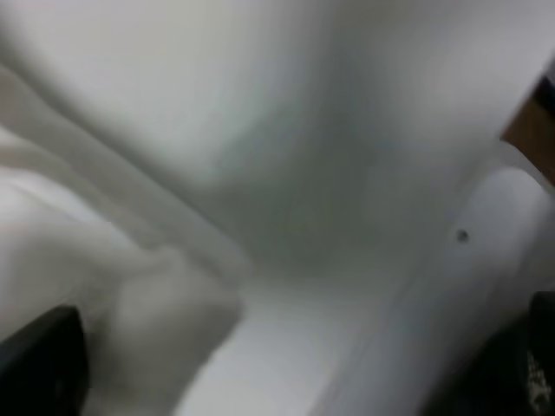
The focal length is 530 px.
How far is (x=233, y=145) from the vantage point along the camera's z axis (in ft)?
0.528

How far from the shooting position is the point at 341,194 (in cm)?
17.6

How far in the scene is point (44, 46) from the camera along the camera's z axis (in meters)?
0.138

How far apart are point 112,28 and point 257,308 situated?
9.3 cm

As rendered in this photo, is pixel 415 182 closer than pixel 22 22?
No

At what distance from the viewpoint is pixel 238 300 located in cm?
16.7

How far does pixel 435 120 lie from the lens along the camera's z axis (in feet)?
0.610

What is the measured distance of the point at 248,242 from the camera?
16.7 centimetres

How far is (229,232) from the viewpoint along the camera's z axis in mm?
164

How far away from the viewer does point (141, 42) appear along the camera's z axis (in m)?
0.144

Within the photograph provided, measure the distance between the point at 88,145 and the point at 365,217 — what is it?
0.092 meters

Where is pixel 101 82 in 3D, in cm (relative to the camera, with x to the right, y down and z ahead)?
(-4.7, -3.3, 14.3)

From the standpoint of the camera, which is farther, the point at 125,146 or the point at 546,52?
the point at 546,52

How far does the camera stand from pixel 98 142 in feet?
0.483

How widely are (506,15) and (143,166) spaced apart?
0.139 metres

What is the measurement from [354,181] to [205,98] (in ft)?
0.188

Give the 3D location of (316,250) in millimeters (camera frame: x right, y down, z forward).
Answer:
(13, 15, 176)

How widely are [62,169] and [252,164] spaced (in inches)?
2.15

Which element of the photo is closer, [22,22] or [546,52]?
[22,22]

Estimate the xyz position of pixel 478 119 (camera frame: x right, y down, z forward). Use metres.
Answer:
(0.073, -0.031, 0.192)

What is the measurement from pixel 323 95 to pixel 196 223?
5.7cm
